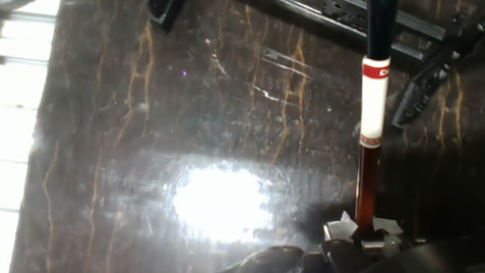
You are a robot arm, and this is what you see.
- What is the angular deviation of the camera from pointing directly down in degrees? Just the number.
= 9
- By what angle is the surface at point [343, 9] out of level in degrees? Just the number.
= 86
